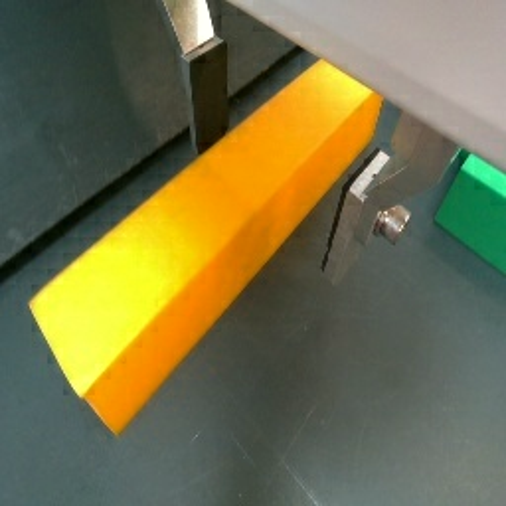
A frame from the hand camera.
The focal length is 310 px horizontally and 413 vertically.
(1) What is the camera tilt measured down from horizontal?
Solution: 52°
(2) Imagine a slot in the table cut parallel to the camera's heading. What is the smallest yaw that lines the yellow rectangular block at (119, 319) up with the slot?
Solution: 42°
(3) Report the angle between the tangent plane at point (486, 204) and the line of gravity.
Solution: 2°
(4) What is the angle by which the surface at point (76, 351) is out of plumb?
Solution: 89°
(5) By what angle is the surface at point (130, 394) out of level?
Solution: 90°
